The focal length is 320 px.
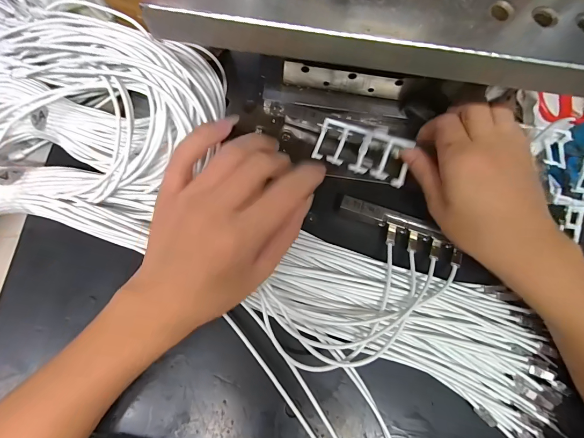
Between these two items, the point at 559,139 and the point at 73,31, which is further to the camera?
the point at 559,139

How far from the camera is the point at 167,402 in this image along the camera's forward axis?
10.85 inches

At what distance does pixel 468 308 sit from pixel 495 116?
0.169 m

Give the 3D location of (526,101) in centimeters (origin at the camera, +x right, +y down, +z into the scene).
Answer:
(25.1, -12.5, 34.1)

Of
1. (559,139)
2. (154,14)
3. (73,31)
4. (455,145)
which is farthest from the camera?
(559,139)

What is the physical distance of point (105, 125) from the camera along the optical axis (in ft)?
0.977

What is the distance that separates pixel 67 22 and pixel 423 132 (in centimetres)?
34.0

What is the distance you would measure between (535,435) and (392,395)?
0.120 m

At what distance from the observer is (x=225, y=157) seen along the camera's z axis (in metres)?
0.208

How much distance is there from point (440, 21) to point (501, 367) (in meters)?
0.281

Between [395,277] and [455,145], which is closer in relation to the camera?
[455,145]

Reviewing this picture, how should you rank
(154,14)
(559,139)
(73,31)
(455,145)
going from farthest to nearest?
(559,139)
(73,31)
(455,145)
(154,14)

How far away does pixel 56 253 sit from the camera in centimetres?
29.4

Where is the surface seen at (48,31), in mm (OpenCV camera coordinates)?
(-227, -174, 298)

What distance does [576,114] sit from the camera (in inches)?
14.06

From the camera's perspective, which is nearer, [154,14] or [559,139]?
[154,14]

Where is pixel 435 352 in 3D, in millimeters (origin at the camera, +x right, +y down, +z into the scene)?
(127, 118, 282)

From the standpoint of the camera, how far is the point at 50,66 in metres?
0.308

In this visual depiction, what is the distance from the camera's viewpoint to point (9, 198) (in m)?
0.276

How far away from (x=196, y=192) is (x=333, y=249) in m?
0.153

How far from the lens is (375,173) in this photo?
12.55 inches

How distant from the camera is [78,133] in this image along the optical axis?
294 mm

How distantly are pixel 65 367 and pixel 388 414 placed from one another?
257mm
